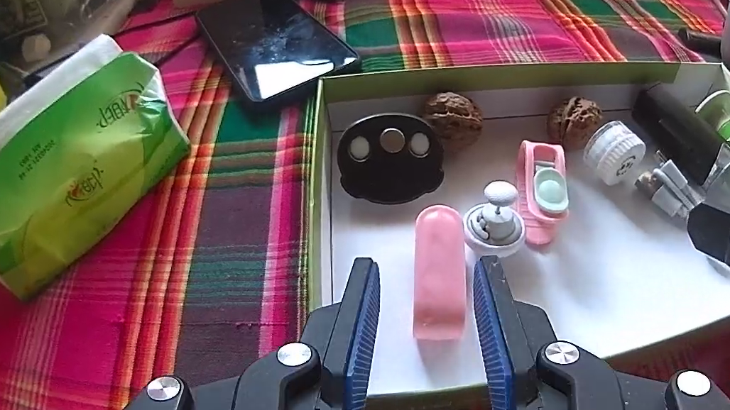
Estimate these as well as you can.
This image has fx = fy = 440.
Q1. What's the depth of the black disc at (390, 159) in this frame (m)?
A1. 0.190 meters

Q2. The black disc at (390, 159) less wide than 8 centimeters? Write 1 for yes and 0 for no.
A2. 1

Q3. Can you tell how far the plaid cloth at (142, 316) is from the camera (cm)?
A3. 15.1 centimeters

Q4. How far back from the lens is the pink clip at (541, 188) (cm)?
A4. 17.3 centimeters

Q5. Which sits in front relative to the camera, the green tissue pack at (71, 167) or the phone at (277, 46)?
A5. The green tissue pack

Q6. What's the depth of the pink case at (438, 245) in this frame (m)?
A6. 0.151 meters

